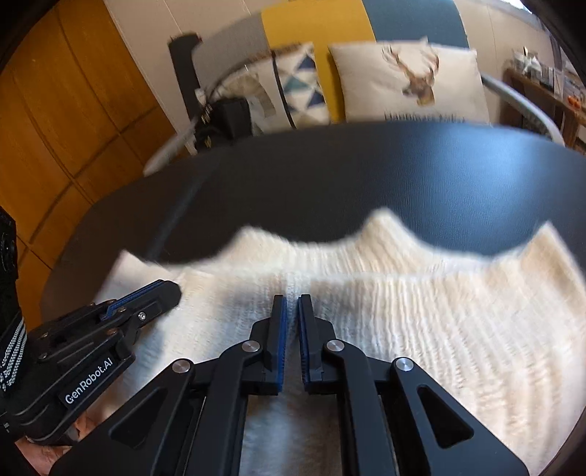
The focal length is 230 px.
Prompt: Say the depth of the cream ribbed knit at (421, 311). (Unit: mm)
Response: about 96 mm

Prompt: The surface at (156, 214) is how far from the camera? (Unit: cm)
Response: about 31.1 cm

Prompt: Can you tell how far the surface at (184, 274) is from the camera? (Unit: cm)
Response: about 16.2 cm

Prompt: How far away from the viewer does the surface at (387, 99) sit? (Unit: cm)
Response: about 51.2 cm

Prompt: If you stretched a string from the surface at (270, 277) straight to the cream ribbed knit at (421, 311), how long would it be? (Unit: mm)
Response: about 89 mm

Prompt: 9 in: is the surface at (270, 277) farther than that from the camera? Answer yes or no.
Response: no

